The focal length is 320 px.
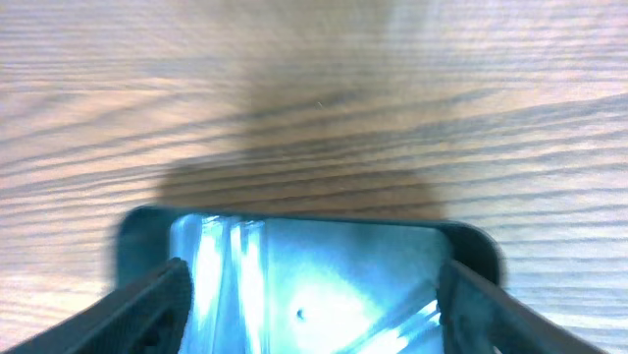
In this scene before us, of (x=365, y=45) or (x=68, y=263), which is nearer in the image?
(x=365, y=45)

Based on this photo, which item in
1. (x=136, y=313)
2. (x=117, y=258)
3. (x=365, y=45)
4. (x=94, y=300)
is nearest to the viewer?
(x=136, y=313)

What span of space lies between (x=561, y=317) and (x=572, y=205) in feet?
0.201

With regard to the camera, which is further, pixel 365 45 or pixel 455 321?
pixel 365 45

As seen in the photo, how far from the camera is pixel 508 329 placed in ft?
0.207

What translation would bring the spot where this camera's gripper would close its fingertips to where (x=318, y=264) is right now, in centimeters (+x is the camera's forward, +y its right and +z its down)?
(8.9, 0.2, 1.9)

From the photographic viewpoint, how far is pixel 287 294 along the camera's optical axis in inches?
7.45

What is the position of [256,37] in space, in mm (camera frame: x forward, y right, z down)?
(190, -34, -85)

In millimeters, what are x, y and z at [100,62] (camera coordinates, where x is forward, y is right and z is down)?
(202, -136, -75)

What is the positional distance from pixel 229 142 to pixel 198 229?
56 mm

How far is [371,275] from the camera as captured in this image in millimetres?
183

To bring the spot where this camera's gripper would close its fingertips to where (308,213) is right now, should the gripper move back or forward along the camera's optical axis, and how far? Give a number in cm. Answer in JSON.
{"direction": "forward", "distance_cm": 8.9}

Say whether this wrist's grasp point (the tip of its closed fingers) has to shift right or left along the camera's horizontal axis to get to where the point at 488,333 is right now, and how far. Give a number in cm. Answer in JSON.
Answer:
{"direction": "right", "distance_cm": 3.7}

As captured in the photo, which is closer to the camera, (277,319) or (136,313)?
(136,313)

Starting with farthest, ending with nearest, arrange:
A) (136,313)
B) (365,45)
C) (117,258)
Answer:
(365,45), (117,258), (136,313)

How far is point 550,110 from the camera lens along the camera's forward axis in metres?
0.172

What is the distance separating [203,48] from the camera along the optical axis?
0.636 ft

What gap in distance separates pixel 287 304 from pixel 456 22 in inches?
7.38

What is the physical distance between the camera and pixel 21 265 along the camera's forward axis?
211 millimetres

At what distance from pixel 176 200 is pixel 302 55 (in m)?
0.116

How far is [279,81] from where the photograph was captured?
0.621 feet

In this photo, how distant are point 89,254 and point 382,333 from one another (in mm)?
189

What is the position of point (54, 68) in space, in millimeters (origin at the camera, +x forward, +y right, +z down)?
(206, -168, -73)

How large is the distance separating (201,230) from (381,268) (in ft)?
0.354

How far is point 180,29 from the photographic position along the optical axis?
196 mm

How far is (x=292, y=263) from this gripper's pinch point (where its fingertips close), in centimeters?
9.3

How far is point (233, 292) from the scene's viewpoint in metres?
0.193
